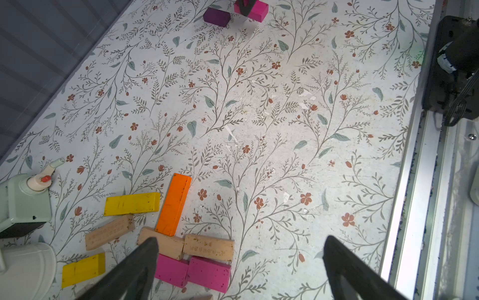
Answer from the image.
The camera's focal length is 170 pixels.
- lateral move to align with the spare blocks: left by 4 inches
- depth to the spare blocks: 11 inches
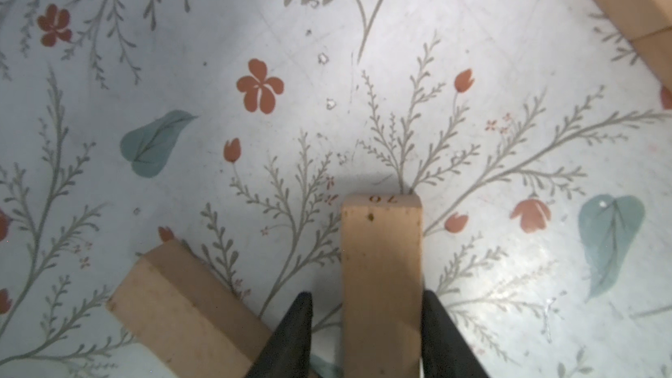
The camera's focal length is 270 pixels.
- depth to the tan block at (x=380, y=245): 3 inches
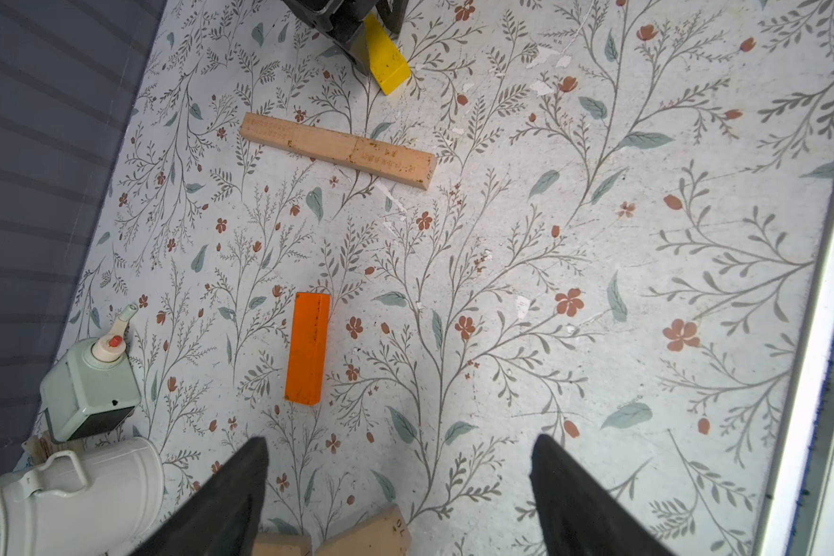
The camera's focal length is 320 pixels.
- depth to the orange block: 11 inches
